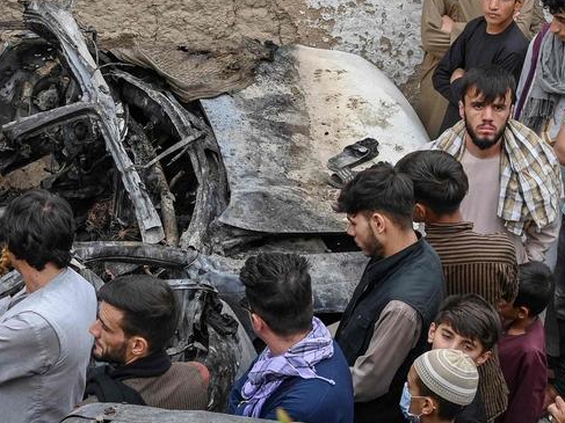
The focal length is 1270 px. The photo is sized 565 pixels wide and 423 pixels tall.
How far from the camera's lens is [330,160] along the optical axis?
574 centimetres

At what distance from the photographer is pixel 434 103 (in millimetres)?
7045

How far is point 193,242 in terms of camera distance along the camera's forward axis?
16.1 feet

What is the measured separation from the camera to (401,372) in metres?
4.22

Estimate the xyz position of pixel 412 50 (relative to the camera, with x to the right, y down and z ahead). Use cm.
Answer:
(78, -98, 791)

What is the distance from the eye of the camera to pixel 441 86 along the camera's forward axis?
21.0 feet

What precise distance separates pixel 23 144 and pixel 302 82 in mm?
1595

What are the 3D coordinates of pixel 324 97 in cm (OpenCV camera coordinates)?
(20, -56, 634)

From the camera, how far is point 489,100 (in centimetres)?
509

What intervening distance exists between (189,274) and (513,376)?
48.5 inches

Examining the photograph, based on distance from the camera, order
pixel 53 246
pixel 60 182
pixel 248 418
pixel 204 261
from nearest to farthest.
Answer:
pixel 248 418 < pixel 53 246 < pixel 204 261 < pixel 60 182

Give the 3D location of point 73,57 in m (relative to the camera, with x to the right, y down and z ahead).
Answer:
(-0.89, -0.66, 5.36)

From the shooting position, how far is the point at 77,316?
12.7 feet

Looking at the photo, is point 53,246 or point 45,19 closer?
point 53,246

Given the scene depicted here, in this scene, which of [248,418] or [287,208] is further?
[287,208]

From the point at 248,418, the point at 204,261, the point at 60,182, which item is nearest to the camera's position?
the point at 248,418

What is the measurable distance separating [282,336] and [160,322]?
0.37 metres

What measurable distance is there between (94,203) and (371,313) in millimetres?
1905

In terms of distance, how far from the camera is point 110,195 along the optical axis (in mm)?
5720

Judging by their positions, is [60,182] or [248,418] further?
[60,182]

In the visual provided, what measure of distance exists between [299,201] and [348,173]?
1.35 feet

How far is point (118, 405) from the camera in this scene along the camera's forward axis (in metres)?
3.00

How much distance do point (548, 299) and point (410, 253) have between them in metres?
0.57
